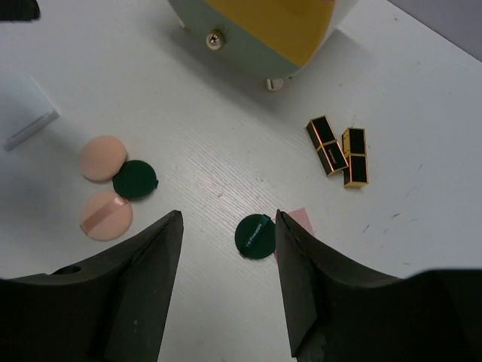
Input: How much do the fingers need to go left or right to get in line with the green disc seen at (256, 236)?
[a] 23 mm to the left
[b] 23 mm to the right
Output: b
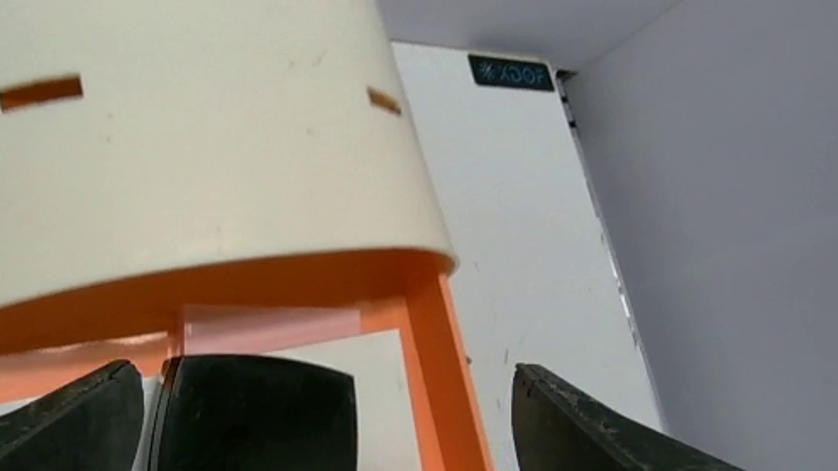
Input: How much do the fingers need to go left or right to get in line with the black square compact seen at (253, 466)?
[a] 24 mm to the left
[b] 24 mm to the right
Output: a
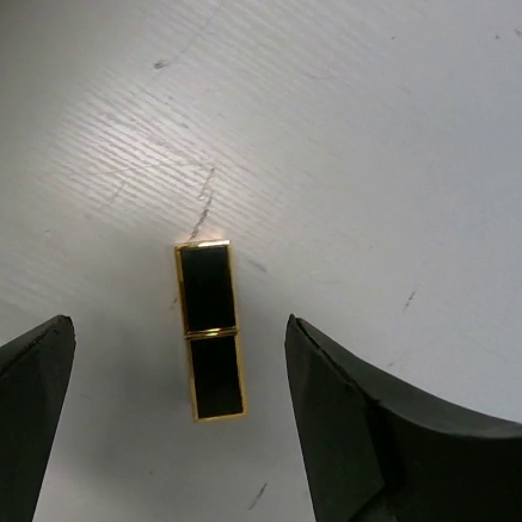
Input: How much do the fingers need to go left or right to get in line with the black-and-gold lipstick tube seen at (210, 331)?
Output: 11 mm to the right
